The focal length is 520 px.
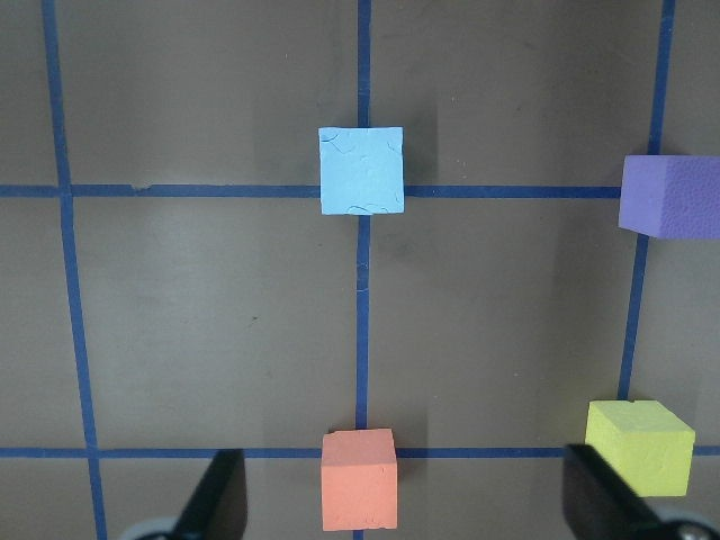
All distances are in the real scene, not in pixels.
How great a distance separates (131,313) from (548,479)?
1.340 ft

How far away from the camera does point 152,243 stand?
1.440 ft

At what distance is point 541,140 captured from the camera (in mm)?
425

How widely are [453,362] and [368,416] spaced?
0.092m

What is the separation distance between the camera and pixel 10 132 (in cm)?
41.9

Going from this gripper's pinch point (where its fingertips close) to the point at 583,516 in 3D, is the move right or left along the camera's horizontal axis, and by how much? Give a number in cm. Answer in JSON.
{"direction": "right", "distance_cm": 4.4}

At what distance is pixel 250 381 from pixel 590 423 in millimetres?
308

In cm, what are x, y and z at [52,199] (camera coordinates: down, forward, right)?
(-5.8, 43.0, -25.6)

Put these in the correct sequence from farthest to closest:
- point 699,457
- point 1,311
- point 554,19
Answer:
point 699,457 > point 1,311 > point 554,19

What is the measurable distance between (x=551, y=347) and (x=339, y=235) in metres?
0.212

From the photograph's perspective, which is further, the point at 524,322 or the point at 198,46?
the point at 524,322

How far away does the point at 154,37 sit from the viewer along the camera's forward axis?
0.405m

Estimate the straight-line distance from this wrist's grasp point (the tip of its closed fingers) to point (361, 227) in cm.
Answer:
29.4

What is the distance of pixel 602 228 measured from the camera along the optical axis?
44.2 centimetres

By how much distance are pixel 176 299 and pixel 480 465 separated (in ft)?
1.030

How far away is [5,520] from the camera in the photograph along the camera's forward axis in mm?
492

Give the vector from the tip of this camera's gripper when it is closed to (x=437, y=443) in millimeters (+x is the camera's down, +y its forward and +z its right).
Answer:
(102, 321, 57)

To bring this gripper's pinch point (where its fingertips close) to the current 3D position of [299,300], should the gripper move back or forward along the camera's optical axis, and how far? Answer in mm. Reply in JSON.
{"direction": "forward", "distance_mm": 291}

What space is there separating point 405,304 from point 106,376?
272 millimetres

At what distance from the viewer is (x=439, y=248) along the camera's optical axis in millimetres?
443

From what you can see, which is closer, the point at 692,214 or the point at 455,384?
the point at 692,214

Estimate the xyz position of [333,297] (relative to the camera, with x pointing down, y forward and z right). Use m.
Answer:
(0.024, 0.451, -0.025)

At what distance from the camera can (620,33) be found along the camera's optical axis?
40.9 centimetres

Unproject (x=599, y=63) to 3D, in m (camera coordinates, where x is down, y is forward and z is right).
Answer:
(-0.164, 0.414, 0.187)

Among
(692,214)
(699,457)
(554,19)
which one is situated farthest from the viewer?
(699,457)

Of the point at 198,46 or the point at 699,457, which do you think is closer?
the point at 198,46

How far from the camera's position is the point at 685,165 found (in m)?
0.371
